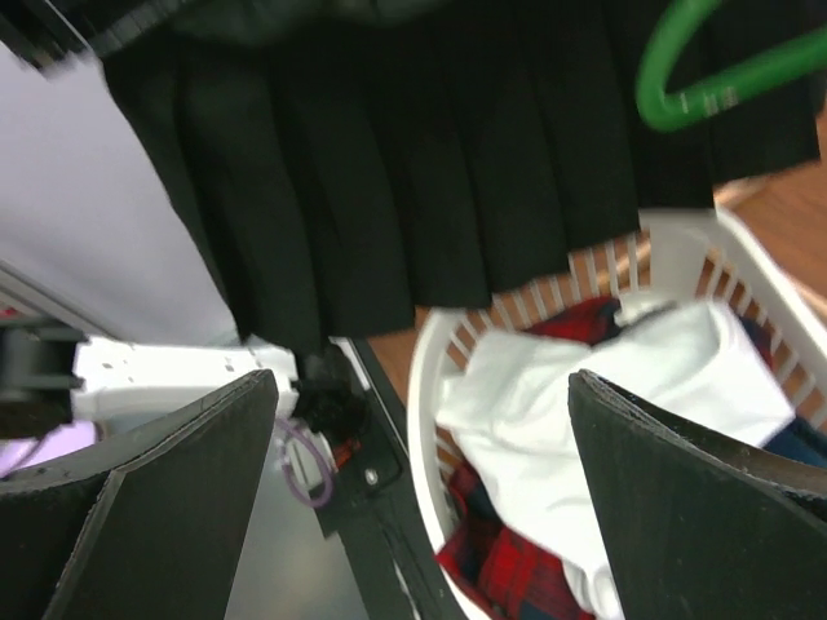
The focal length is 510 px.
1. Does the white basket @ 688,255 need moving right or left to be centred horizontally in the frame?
Left.
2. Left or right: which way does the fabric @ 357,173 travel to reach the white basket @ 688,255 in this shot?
Right.
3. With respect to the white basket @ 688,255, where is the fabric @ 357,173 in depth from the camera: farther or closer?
Closer.
